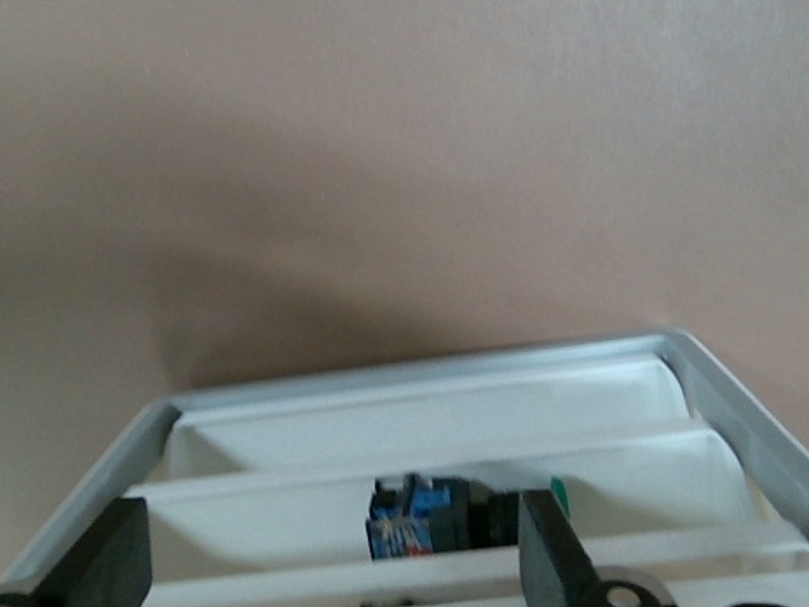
Q: quick check: the stacked drawer fronts @ column 428, row 436 left or right of the tool tip
(1) right
(2) left
A: 1
Q: I need the approach-axis distance from the fingertips to the stacked drawer fronts @ column 428, row 436.
(1) 309 mm
(2) 568 mm
(3) 168 mm
(4) 91 mm
A: 3
